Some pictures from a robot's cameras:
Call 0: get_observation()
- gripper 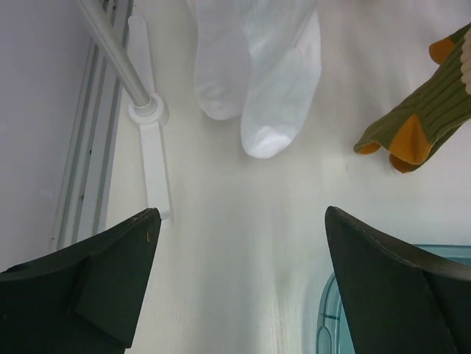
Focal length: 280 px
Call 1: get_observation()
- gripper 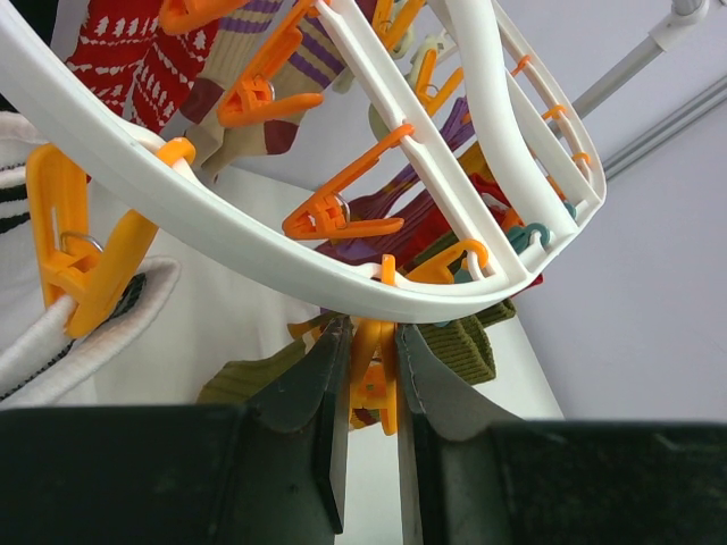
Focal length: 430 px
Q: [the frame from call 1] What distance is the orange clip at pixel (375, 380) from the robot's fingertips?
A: 2.6 centimeters.
